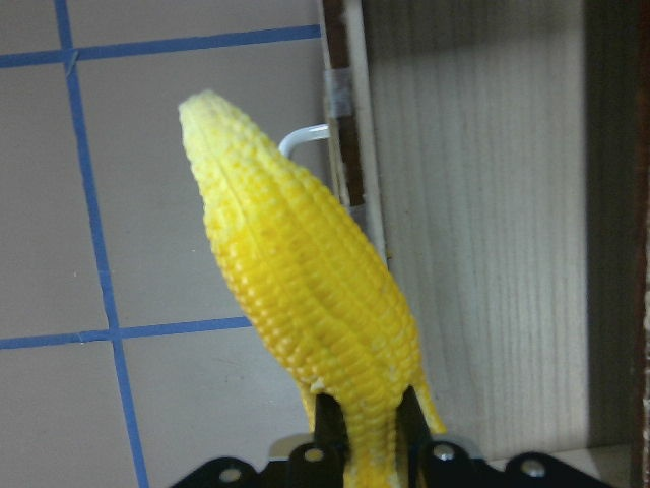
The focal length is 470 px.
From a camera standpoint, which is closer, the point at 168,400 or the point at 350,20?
the point at 350,20

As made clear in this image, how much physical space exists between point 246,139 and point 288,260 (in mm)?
40

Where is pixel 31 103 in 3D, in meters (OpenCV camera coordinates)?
(-0.249, -0.120, 0.395)

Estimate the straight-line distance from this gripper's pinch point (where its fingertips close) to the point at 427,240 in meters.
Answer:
0.155

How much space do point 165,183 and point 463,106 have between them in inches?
10.17

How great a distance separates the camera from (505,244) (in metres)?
0.295

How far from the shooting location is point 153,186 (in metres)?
0.409

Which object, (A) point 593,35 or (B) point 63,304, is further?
(B) point 63,304

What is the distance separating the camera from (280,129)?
15.72 inches

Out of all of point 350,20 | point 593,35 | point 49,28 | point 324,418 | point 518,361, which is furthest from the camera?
point 49,28

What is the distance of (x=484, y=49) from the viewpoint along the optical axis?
27.1cm

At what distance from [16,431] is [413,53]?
0.492m

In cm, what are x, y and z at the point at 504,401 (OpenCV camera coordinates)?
(11.8, 10.4, 31.6)

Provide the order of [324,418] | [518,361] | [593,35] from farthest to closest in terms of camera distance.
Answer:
1. [518,361]
2. [593,35]
3. [324,418]

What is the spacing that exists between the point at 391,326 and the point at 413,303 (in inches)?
6.24

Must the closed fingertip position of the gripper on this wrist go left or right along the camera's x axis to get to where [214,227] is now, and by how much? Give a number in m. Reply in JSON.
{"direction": "left", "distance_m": 0.047}

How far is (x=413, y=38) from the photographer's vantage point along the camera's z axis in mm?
269

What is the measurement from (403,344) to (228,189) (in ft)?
0.238

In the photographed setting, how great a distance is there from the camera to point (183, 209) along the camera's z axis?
413mm

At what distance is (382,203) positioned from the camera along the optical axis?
28.8 cm

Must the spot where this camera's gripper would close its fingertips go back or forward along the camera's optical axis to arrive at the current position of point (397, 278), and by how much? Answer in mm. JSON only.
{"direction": "forward", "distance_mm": 137}

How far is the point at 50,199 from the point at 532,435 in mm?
428

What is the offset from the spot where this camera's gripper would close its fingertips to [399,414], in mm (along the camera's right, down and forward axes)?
(9, -7, -20)

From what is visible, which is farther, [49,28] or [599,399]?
[49,28]

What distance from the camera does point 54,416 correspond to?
452 millimetres

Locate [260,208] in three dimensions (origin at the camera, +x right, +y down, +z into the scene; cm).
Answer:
(-2.0, -1.1, 13.9)

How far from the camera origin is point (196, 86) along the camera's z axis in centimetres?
39.3
